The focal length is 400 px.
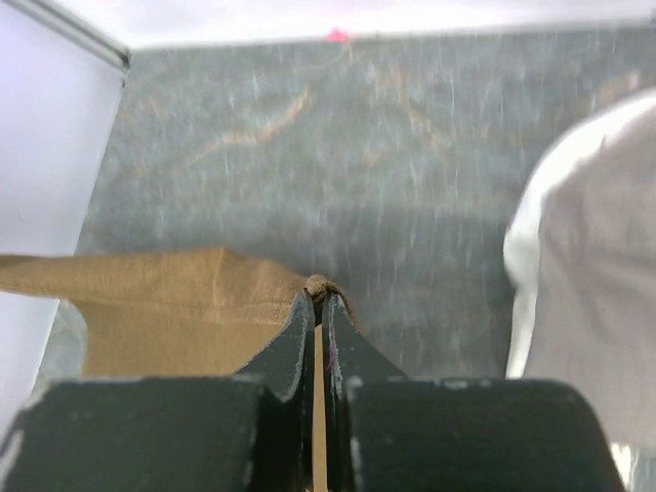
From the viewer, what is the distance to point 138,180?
53.5 cm

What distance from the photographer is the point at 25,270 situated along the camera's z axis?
377mm

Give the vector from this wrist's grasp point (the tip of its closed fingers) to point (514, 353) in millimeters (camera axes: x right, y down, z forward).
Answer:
(127, 50, 117)

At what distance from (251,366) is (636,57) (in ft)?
1.121

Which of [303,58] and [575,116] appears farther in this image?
[303,58]

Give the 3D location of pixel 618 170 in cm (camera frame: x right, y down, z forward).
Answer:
(18.4, -4.8, 24.9)

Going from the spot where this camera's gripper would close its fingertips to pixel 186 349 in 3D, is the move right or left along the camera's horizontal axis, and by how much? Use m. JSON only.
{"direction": "left", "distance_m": 0.137}

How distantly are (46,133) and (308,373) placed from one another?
0.687 metres

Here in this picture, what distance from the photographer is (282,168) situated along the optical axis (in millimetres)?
416

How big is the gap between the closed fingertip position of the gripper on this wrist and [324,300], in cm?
1.5

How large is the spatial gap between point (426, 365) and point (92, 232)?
0.498 m

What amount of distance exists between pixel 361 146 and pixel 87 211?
44.1cm

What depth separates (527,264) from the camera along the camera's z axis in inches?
10.50

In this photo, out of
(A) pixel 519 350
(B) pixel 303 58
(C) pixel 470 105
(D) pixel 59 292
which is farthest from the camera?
(B) pixel 303 58

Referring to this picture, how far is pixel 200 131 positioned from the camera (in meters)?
0.490

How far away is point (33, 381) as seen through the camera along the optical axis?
1.895 feet

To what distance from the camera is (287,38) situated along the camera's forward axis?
44.5cm

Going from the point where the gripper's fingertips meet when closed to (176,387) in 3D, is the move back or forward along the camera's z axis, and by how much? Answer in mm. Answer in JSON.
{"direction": "back", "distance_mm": 115}

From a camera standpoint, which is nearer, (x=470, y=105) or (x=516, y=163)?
(x=516, y=163)

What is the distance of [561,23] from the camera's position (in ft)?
1.004

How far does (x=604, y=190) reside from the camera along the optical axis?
0.831 ft

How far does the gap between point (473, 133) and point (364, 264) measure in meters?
0.141

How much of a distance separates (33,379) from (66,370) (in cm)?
8.4

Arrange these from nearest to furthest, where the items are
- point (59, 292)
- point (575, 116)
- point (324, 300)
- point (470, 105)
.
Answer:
point (324, 300) → point (575, 116) → point (470, 105) → point (59, 292)

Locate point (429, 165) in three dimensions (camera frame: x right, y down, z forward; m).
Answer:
(0.088, -0.069, 0.338)

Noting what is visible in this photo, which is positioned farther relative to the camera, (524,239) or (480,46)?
(480,46)

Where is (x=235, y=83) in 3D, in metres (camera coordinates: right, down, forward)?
(-0.108, -0.194, 0.474)
